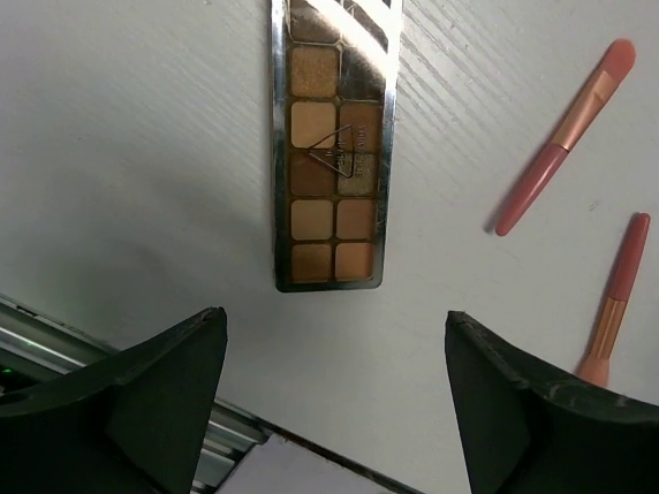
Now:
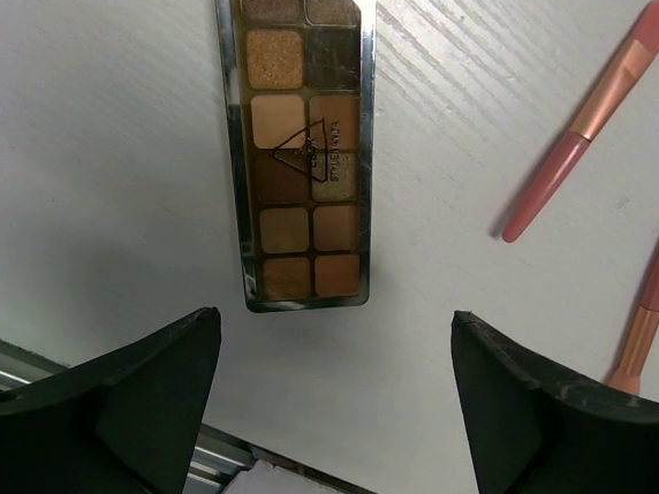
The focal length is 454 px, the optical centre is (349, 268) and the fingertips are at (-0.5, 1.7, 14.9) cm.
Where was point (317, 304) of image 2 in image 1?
[337, 286]
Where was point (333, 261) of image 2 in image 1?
[352, 249]
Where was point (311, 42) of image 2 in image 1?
[346, 59]
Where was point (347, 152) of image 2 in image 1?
[369, 153]
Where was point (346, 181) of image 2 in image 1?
[366, 178]
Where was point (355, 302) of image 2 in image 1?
[370, 285]
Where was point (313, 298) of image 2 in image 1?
[333, 281]
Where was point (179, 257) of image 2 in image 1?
[218, 241]
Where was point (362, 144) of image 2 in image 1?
[383, 146]
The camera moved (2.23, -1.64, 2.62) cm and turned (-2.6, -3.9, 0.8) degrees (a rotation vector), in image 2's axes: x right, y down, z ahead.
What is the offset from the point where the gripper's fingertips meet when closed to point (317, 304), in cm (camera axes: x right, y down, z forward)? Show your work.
Same point in image 1: (337, 286)
Lens distortion: small
With the camera's turn undone = (337, 286) rotated by (2.6, 3.9, -0.8) degrees = (368, 265)
Shift in x = 368 - 317 = 51 px
Pixels from centre = 368 - 349 = 19 px
Depth = (focal length * move right - pixels from centre * move ahead) / shift = (454 * 2.23 - 19 * 2.62) / 51 = (1012.42 - 49.78) / 51 = 962.64 / 51 = 18.9 cm
Right of the camera = (x - centre x) * depth / focal length = (317 - 349) * 18.9 / 454 = -1.3 cm
Down from the camera = (y - centre y) * depth / focal length = (304 - 268) * 18.9 / 454 = 1.5 cm
Offset = (right, down, depth) - fingertips = (-1.3, 1.5, 18.9) - (-0.5, 1.7, 14.9) = (-0.8, -0.2, 4.0) cm
Between the fingers? no
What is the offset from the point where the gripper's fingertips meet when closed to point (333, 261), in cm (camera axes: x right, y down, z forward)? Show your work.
Same point in image 1: (352, 249)
Lens distortion: small
With the camera's turn undone = (352, 249) rotated by (2.6, 3.9, -0.8) degrees = (383, 228)
Shift in x = 383 - 333 = 50 px
Pixels from centre = 383 - 349 = 34 px
Depth = (focal length * move right - pixels from centre * move ahead) / shift = (454 * 2.23 - 34 * 2.62) / 50 = (1012.42 - 89.08) / 50 = 923.34 / 50 = 18.5 cm
Right of the camera = (x - centre x) * depth / focal length = (333 - 349) * 18.5 / 454 = -0.7 cm
Down from the camera = (y - centre y) * depth / focal length = (261 - 268) * 18.5 / 454 = -0.3 cm
Offset = (right, down, depth) - fingertips = (-0.7, -0.3, 18.5) - (-0.5, 1.7, 14.9) = (-0.2, -2.0, 3.6) cm
Between the fingers? no
